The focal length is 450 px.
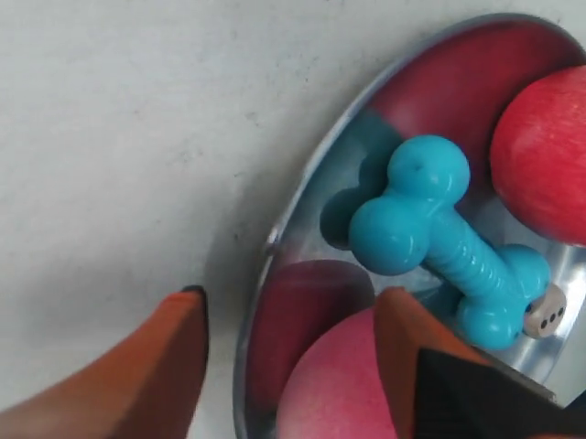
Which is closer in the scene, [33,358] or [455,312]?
[33,358]

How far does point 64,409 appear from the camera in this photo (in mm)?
64

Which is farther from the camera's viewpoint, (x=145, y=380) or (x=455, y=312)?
(x=455, y=312)

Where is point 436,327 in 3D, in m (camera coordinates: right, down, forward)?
(0.030, 0.027, 0.095)

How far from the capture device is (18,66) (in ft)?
0.350

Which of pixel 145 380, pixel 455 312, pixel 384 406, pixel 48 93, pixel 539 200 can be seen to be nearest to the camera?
pixel 145 380

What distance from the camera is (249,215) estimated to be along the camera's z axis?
0.495 ft

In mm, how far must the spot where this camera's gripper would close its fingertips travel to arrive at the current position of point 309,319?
55

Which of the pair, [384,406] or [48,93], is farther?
[384,406]

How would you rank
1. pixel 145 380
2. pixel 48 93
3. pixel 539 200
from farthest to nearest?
pixel 539 200 → pixel 48 93 → pixel 145 380

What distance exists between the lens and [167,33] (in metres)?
0.122

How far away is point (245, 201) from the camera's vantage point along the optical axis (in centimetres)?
14.9

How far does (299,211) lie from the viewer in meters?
0.152

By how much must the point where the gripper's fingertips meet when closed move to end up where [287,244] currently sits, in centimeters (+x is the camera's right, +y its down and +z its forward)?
(-0.3, -1.6, 3.5)

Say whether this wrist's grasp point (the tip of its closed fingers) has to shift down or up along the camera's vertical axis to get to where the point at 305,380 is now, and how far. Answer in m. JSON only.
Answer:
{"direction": "down", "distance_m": 0.032}

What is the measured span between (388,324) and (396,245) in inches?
1.91

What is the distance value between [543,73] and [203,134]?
0.525 ft

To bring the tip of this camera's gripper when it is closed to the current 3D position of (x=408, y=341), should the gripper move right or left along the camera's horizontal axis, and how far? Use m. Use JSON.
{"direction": "right", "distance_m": 0.023}

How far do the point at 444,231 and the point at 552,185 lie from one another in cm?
5.1

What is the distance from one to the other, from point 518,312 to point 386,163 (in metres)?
0.104

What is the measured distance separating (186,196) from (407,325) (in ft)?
0.247

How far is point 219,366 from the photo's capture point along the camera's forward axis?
0.162 m

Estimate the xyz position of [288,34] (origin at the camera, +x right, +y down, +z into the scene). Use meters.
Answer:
(-0.001, -0.052, 0.142)

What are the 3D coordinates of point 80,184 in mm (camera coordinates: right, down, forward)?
(-56, -4, 120)

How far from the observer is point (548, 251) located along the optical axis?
26.9 cm

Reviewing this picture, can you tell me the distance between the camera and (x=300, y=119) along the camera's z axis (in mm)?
152

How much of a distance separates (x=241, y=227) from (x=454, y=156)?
0.258ft
